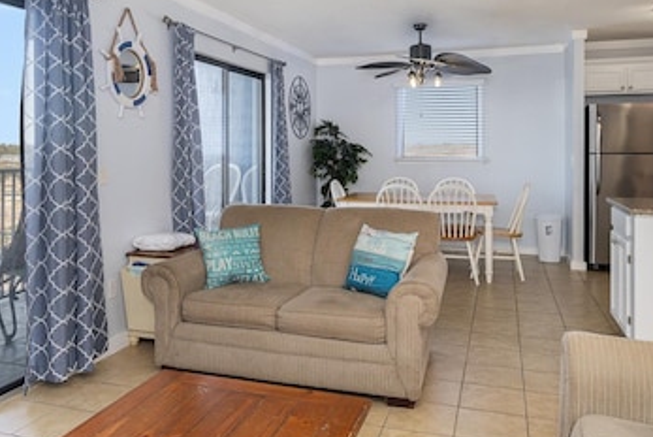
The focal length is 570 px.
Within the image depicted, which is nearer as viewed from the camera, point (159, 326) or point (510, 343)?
point (159, 326)

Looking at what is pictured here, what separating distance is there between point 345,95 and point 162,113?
373cm

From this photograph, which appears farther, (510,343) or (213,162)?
(213,162)

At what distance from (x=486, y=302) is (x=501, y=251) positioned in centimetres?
225

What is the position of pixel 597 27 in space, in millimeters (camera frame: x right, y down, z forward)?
(2605, -1856, 5516)

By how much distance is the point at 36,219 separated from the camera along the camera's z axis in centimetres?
290

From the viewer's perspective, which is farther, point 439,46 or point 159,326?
point 439,46

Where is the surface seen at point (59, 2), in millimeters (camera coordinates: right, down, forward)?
(-1433, -1156, 2905)

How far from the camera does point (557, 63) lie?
21.5 feet

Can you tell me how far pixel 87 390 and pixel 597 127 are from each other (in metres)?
5.28

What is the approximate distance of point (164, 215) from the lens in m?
4.11

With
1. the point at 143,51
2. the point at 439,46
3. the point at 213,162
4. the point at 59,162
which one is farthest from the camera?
the point at 439,46

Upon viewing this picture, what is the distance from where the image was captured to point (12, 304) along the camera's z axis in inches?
123

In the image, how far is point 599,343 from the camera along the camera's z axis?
1.88 m

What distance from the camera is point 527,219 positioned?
6812mm

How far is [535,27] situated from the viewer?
5535mm

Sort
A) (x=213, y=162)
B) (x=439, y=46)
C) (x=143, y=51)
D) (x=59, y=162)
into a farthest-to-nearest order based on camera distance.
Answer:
(x=439, y=46) → (x=213, y=162) → (x=143, y=51) → (x=59, y=162)

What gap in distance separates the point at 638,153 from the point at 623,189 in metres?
0.39

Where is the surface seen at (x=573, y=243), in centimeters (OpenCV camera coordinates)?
(256, 24, 616)

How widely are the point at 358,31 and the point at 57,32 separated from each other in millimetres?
3412

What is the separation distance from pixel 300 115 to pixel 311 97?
55cm

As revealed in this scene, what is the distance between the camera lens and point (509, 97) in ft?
22.1

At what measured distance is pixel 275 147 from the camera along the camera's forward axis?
589 cm
